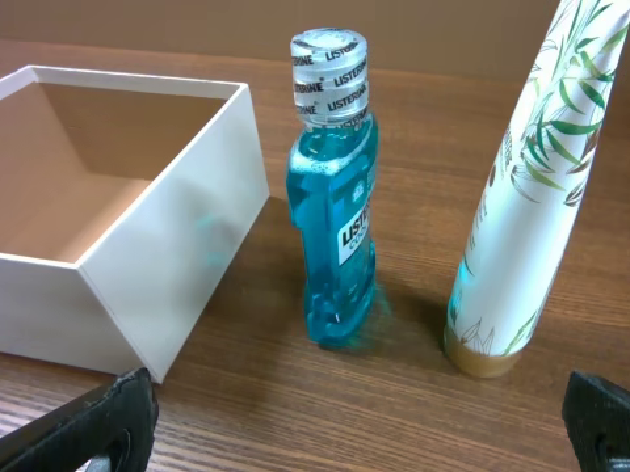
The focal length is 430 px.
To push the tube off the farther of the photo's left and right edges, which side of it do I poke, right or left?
Right

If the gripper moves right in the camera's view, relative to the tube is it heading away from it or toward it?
Toward it

